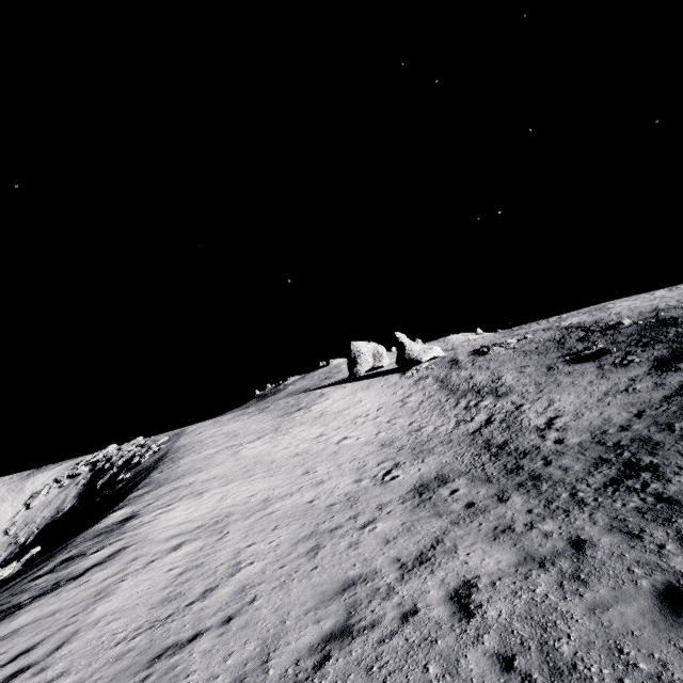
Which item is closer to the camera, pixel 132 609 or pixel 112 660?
pixel 112 660

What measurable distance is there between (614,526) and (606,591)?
2.69 metres

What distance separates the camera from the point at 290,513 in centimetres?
1454

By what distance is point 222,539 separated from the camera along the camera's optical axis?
42.4 feet

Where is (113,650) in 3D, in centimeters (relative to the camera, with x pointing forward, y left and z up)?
(738, 492, -668)

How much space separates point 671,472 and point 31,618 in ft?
61.9

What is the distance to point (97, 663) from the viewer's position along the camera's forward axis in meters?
7.05

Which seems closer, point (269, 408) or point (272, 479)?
point (272, 479)

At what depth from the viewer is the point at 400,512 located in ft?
40.1

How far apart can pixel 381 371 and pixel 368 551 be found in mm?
47113

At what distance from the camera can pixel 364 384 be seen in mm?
49531

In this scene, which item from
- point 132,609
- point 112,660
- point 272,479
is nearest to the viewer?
point 112,660

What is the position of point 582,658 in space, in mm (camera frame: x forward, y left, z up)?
(4523, -3188, -4205)

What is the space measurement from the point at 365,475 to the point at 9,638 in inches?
551

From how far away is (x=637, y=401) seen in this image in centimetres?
1792

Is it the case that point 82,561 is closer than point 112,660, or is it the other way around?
point 112,660

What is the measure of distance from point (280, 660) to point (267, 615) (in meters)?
1.65

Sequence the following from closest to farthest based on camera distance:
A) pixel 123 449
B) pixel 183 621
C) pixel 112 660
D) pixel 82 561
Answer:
pixel 112 660 < pixel 183 621 < pixel 82 561 < pixel 123 449

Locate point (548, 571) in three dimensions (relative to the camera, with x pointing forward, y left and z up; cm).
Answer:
(673, -407, -454)

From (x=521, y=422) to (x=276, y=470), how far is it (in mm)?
16043

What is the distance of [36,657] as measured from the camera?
7.71m

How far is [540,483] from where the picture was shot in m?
11.7

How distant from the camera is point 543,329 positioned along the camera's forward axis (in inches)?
1825
